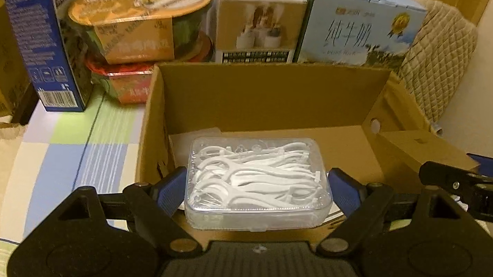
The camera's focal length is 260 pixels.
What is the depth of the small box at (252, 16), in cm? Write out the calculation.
Actual size ≈ 13.7 cm
Endpoints: (209, 16), (303, 18)
Size in the image = √((303 − 209)² + (18 − 16)²) = 94 px
Depth = focal length × actual size / size in the image = 260 × 13.7 / 94 = 37.9 cm
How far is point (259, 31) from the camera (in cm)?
36.7
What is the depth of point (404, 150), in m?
0.19
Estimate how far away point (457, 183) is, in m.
0.14
